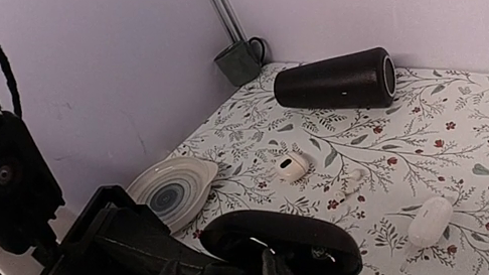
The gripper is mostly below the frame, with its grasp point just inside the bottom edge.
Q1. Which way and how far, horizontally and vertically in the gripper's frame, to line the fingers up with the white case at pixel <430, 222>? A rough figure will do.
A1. right: 23 centimeters, down: 17 centimeters

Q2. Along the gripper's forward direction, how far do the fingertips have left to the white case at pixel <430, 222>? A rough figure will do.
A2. around 16 centimeters

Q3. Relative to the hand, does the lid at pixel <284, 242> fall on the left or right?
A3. right

